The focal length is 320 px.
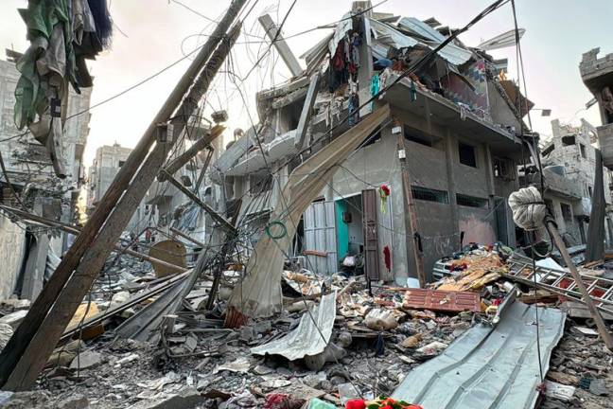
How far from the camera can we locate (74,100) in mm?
14898

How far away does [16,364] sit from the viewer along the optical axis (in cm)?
301

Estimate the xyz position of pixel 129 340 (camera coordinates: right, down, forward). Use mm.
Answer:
(-2736, 2094, 4887)

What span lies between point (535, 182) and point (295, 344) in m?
17.0

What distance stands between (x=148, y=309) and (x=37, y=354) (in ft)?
8.96

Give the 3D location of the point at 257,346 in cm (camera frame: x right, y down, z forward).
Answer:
(-73, 212, 475)

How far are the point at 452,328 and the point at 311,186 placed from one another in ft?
11.7

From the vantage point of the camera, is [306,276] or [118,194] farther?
[306,276]

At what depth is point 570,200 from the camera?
2033cm

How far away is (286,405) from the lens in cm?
289

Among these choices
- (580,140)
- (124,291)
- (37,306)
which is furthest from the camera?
(580,140)

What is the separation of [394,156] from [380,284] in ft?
13.3

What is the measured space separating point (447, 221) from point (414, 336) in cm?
723

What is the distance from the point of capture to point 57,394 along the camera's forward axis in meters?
3.37

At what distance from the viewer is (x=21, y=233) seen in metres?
7.32

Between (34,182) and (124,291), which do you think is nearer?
(124,291)

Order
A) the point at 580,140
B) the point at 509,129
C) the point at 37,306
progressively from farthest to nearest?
the point at 580,140, the point at 509,129, the point at 37,306

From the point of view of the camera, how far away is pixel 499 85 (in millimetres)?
14352

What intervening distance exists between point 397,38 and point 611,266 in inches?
375

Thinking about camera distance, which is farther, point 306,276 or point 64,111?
point 306,276

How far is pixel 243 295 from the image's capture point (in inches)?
225

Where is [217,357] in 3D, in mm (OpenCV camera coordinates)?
(-1231, 2104, 4363)

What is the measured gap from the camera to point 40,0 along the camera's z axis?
2875mm
